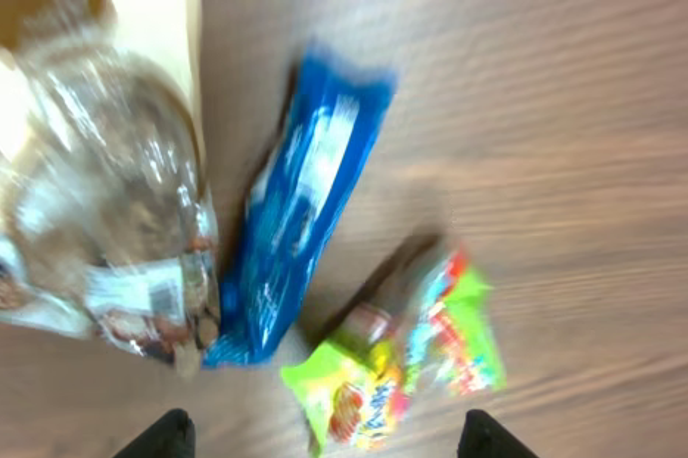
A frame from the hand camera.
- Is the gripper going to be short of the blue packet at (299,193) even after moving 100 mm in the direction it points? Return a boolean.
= true
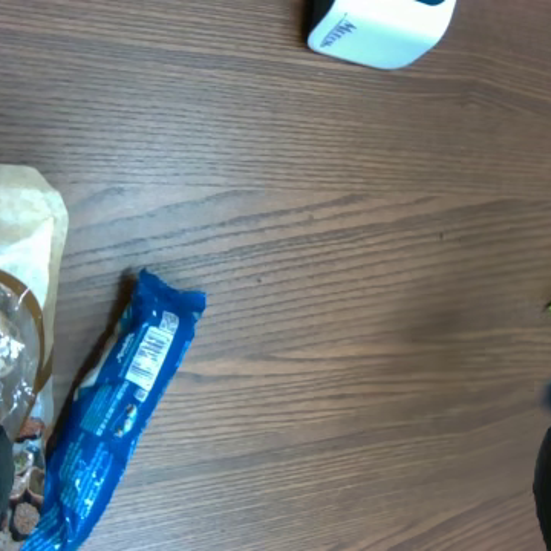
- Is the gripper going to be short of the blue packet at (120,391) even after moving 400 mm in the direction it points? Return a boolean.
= false
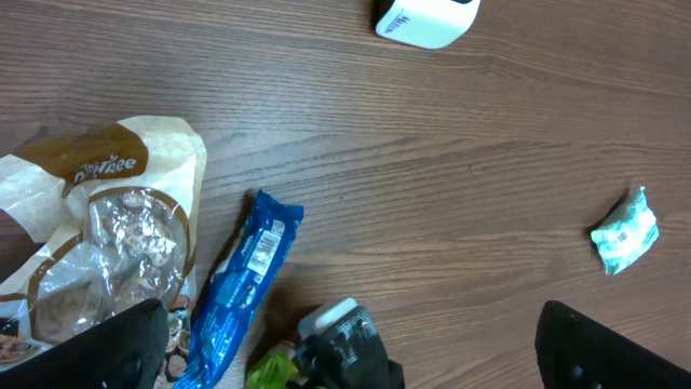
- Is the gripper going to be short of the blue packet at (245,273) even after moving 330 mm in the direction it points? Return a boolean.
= false
